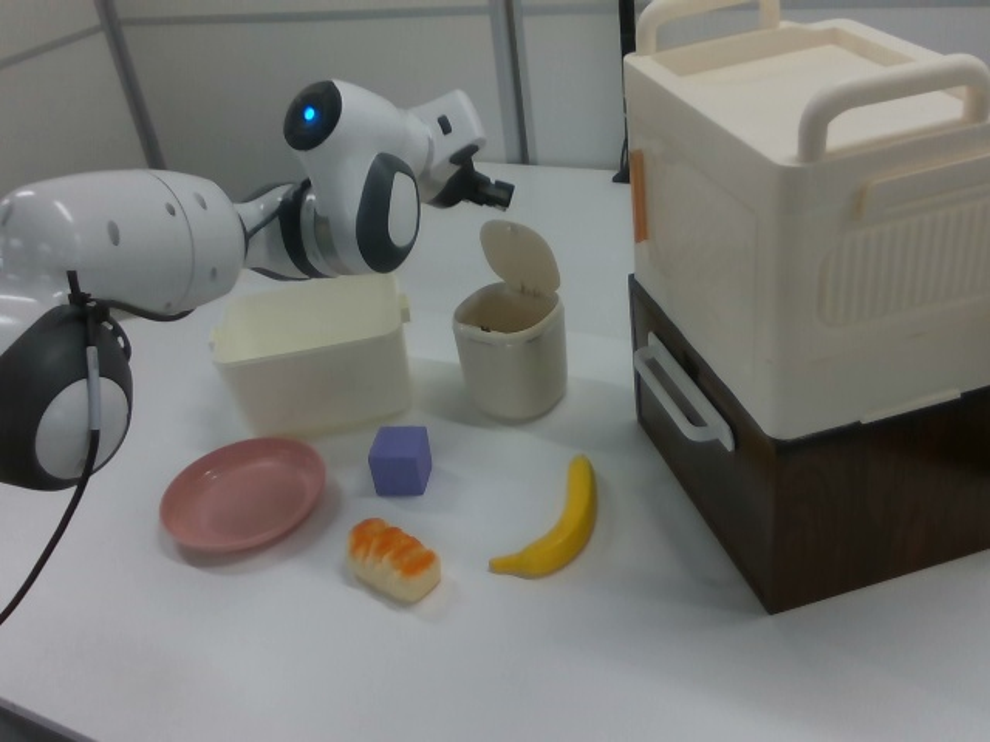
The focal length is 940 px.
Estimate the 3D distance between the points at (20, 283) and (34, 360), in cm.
7.7
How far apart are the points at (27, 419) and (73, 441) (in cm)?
3.0
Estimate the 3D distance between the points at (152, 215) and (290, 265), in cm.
27.9
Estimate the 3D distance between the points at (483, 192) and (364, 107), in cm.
22.2
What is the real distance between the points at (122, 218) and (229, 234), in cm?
8.8
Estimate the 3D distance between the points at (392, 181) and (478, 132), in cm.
12.7
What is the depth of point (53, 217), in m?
0.607
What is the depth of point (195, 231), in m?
0.679
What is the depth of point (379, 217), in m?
0.876
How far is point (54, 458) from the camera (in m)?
0.567
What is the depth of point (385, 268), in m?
0.909
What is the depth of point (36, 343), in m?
0.567
